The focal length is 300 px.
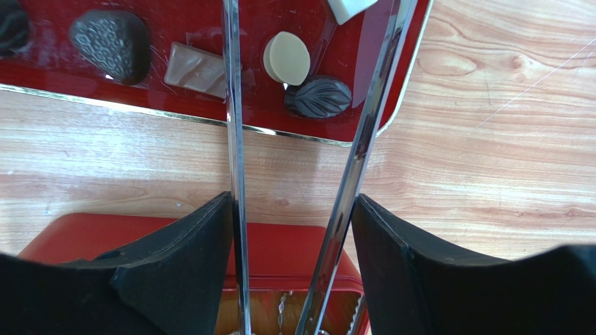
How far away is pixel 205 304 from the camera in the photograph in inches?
3.94

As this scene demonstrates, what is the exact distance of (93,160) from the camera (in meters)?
0.162

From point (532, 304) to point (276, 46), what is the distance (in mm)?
137

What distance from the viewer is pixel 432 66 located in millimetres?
188

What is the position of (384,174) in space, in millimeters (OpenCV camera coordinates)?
(62, 5, 207)

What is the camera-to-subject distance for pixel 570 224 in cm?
27.0

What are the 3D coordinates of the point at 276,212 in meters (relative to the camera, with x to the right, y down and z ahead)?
(-0.012, 0.030, 0.198)

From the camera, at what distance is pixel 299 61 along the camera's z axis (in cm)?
15.2

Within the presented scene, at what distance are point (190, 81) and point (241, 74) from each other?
29 millimetres

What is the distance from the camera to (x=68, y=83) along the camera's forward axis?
140 mm

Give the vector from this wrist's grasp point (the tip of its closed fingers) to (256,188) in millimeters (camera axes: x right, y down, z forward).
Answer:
(-23, -4, 39)

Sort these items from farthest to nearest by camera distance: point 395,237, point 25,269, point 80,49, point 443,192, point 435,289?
point 443,192, point 80,49, point 395,237, point 435,289, point 25,269

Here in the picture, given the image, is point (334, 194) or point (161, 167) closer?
point (161, 167)

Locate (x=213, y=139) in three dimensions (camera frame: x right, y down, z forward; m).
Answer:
(-0.047, -0.016, 0.172)

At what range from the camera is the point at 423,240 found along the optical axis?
0.087 meters

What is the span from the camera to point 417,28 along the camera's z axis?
16.2 centimetres

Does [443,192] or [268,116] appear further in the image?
[443,192]

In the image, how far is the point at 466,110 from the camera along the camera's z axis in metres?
0.204

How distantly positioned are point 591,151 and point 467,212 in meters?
0.118

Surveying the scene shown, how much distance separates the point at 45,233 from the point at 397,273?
0.169 m

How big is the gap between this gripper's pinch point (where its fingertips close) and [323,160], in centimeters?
5.2

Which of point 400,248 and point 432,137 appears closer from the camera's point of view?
point 400,248

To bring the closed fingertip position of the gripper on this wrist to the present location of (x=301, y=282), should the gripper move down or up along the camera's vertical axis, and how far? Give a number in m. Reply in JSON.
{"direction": "down", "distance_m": 0.041}

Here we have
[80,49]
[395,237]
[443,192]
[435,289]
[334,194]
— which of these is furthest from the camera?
[443,192]

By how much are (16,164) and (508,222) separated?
1.121ft

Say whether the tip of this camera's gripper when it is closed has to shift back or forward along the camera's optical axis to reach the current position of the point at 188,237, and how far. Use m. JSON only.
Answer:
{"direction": "back", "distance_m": 0.059}

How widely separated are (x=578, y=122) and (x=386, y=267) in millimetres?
246
